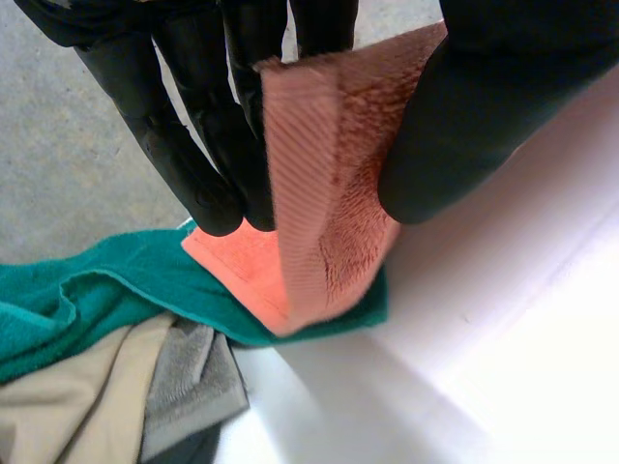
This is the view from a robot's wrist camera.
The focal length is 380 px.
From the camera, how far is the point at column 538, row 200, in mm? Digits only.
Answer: 262
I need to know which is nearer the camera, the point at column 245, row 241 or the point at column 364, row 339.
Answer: point at column 364, row 339
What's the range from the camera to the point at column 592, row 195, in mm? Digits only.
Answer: 246
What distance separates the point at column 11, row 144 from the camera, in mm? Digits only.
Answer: 495
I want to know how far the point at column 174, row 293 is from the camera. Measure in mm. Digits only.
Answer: 313
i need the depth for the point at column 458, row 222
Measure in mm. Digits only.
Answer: 282
